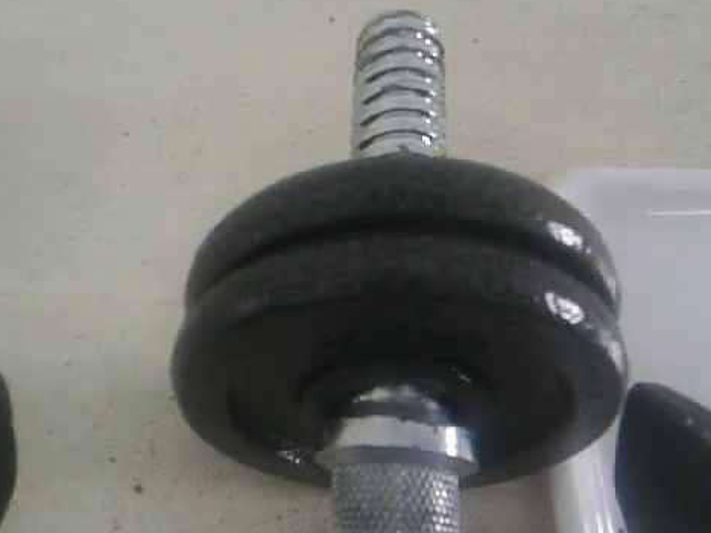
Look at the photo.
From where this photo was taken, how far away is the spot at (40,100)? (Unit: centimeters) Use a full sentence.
The camera sees the spot at (40,100) at a depth of 21.4 centimeters.
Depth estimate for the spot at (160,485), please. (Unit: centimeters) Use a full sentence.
The spot at (160,485) appears at a camera distance of 17.0 centimeters.
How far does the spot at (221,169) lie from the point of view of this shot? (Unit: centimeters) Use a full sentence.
The spot at (221,169) lies at roughly 20.7 centimeters from the camera.
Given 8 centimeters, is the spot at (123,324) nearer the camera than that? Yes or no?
no
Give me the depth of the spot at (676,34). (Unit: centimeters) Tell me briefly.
The spot at (676,34) is at a depth of 24.4 centimeters.
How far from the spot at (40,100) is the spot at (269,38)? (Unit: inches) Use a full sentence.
The segment joining the spot at (269,38) and the spot at (40,100) has a length of 2.8 inches.
